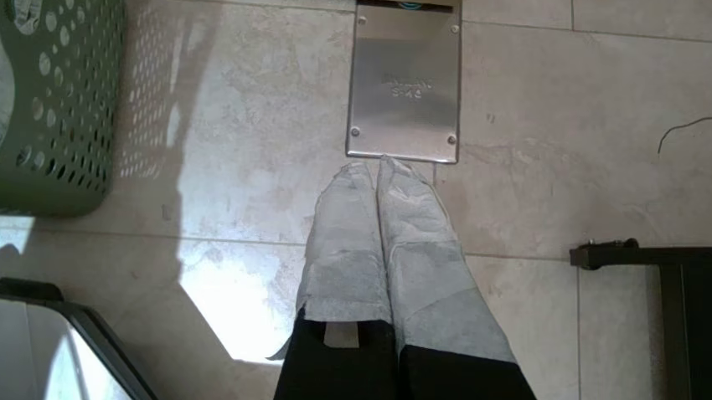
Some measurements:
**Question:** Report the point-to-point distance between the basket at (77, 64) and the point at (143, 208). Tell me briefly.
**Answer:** Straight line: 21.4 centimeters.

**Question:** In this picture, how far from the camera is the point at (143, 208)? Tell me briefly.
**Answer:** Somewhere near 69.3 centimeters.

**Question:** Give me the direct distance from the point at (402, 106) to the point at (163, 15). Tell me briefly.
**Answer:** Straight line: 35.2 centimeters.

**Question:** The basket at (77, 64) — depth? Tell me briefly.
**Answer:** Somewhere near 54.3 centimeters.

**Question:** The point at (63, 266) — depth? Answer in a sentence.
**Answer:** The depth is 67.7 centimeters.

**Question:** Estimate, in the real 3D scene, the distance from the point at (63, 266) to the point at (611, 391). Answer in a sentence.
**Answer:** They're about 73.9 centimeters apart.

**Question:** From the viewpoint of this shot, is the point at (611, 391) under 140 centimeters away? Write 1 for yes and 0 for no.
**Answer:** 1

